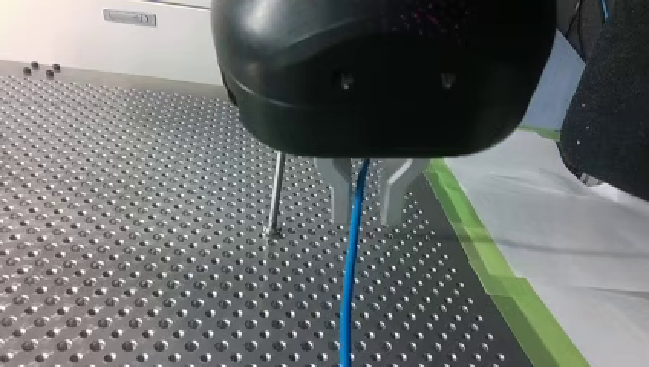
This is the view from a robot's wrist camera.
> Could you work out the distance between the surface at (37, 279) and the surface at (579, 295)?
The real-world distance between the surface at (37, 279) and the surface at (579, 295) is approximately 47.2 cm.
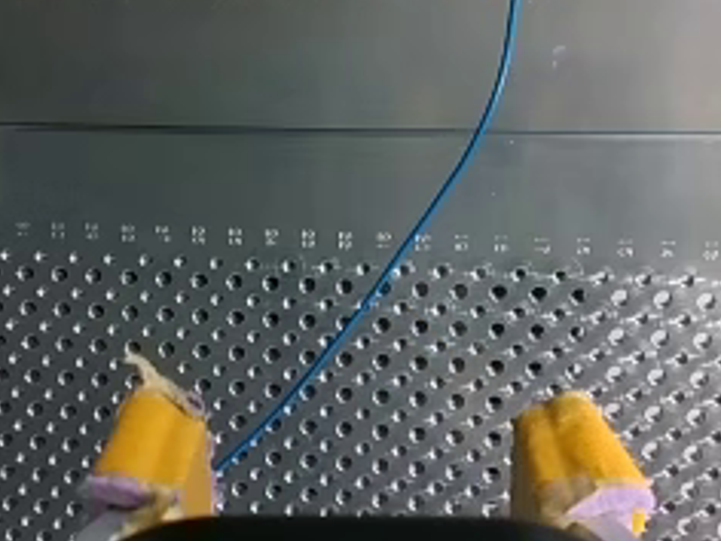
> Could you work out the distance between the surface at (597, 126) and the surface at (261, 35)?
The real-world distance between the surface at (597, 126) and the surface at (261, 35) is approximately 17.1 cm.
